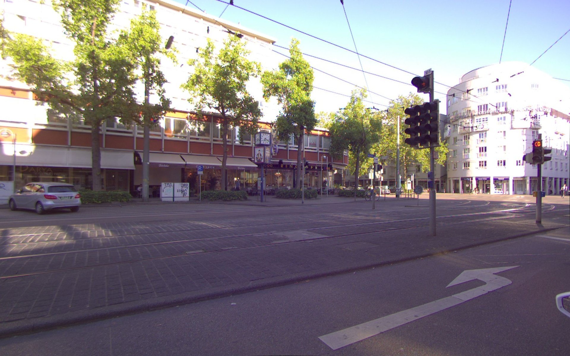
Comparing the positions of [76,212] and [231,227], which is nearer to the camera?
[231,227]

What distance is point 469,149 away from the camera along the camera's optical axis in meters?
61.1

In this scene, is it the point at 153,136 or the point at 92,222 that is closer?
the point at 92,222

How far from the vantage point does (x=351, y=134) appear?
3330 centimetres

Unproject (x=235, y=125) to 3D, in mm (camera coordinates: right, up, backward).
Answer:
(-5347, 5429, -30424)

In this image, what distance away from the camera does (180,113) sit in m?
27.1

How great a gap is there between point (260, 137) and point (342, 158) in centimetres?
1892

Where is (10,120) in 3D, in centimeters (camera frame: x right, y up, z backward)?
(-2239, 461, -2364)

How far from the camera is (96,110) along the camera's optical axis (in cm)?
1767

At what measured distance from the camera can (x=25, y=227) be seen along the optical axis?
8.51m

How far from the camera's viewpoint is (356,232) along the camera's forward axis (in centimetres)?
804

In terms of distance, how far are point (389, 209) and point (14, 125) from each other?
85.1ft

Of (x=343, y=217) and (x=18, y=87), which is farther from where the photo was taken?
(x=18, y=87)

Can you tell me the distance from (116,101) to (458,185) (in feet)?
217

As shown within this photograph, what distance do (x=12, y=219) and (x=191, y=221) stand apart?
7.53 m

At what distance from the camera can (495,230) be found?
8428 mm

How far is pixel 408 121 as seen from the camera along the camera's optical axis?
810cm

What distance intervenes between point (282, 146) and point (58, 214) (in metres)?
22.8

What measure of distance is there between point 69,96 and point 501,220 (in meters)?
25.0

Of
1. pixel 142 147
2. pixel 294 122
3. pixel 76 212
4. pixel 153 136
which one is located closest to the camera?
pixel 76 212

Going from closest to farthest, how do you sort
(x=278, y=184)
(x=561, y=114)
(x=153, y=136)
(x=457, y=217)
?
(x=457, y=217) < (x=153, y=136) < (x=278, y=184) < (x=561, y=114)

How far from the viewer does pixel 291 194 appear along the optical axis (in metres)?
27.7

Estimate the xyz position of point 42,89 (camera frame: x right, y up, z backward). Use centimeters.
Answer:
(-1587, 566, -1891)
